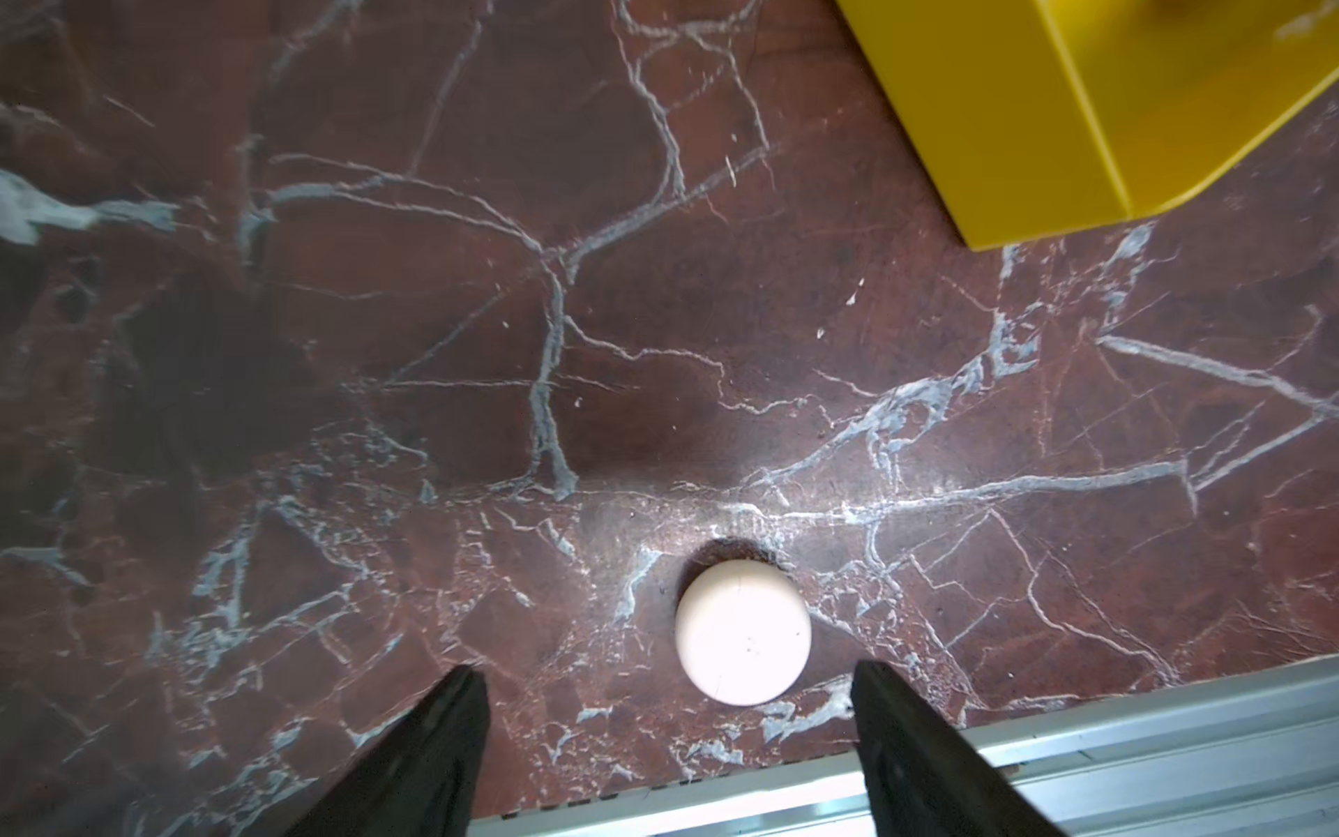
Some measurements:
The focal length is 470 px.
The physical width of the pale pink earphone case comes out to 48 millimetres.
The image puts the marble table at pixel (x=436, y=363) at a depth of 168 millimetres.
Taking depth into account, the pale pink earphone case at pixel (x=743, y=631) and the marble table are 141 millimetres apart.
